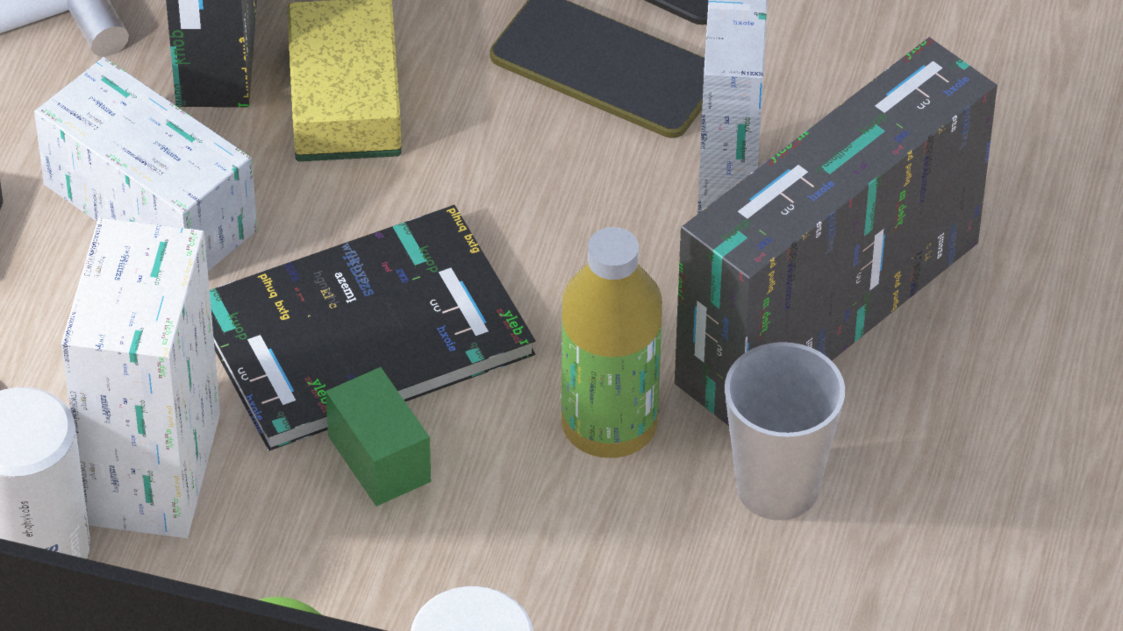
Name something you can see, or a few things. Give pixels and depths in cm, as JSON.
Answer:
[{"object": "phone", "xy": [604, 64], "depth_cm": 293.0}, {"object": "block", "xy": [378, 436], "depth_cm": 268.6}]

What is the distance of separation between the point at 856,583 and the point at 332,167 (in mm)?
466

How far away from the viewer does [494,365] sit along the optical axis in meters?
2.776

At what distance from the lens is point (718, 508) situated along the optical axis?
2.710 metres

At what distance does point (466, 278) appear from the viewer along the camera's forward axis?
9.204ft

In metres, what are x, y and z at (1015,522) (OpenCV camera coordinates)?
(0.277, 0.127, 2.704)

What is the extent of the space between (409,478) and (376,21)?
14.07 inches

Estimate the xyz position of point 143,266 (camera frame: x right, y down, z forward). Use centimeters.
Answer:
(-24.5, -2.9, 259.8)

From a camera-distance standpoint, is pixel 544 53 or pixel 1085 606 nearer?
pixel 1085 606

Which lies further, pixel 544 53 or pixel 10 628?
pixel 544 53

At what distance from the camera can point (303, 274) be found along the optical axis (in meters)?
2.807

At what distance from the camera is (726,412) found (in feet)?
8.994

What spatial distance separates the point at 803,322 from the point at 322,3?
0.422 metres

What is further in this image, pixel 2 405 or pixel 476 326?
pixel 476 326

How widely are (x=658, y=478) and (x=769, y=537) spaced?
8.1 cm

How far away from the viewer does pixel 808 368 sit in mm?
2673

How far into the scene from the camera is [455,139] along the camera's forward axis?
2899 millimetres

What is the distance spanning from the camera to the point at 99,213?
2.841 m
